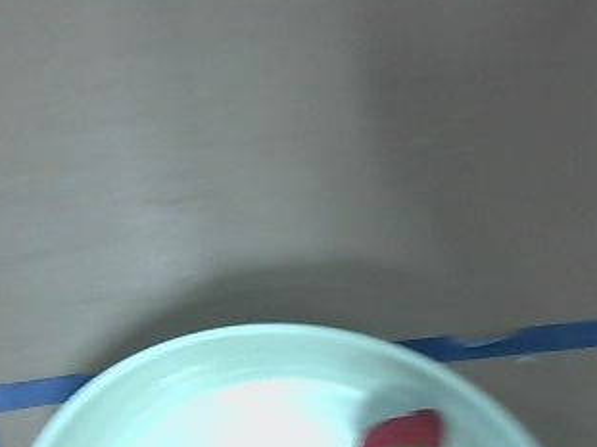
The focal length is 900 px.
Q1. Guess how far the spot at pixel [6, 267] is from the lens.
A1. The spot at pixel [6, 267] is at a depth of 30.7 centimeters.

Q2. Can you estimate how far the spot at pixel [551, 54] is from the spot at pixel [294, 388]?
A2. The spot at pixel [294, 388] and the spot at pixel [551, 54] sit about 13.4 centimeters from each other.

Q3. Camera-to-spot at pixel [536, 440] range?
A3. Seen from the camera, the spot at pixel [536, 440] lies at a depth of 30.5 centimeters.

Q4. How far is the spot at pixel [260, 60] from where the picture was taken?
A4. The camera sees the spot at pixel [260, 60] at a depth of 28.2 centimeters.

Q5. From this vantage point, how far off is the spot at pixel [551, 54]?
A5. The spot at pixel [551, 54] lies at roughly 27.3 centimeters from the camera.

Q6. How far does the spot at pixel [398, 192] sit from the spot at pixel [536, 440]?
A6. In the real scene, the spot at pixel [536, 440] and the spot at pixel [398, 192] are separated by 10.1 centimeters, point to point.

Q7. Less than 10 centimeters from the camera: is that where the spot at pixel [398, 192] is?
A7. no

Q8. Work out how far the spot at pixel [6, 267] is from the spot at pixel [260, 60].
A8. The direct distance between the spot at pixel [6, 267] and the spot at pixel [260, 60] works out to 11.1 centimeters.

